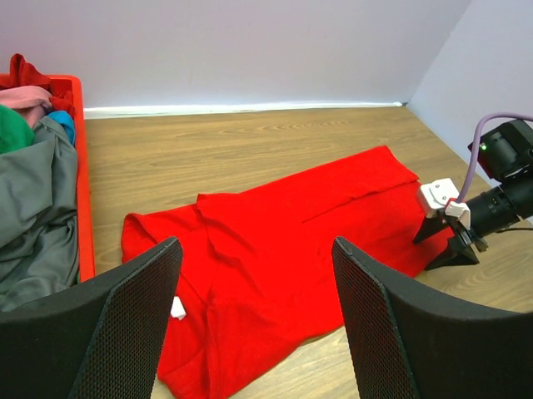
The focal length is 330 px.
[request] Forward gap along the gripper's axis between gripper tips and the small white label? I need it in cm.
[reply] 6.9 centimeters
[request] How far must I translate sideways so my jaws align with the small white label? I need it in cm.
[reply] left by 10.3 centimeters
